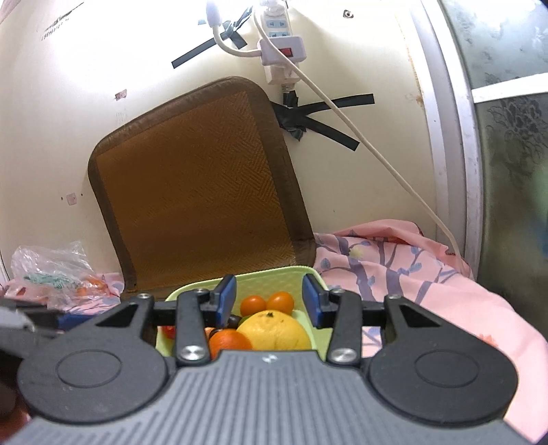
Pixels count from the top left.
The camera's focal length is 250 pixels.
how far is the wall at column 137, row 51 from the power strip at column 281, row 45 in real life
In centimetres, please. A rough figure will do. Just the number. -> 30
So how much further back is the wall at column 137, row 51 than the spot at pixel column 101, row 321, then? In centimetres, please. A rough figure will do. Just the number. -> 31
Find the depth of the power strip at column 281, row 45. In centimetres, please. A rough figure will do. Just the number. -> 31
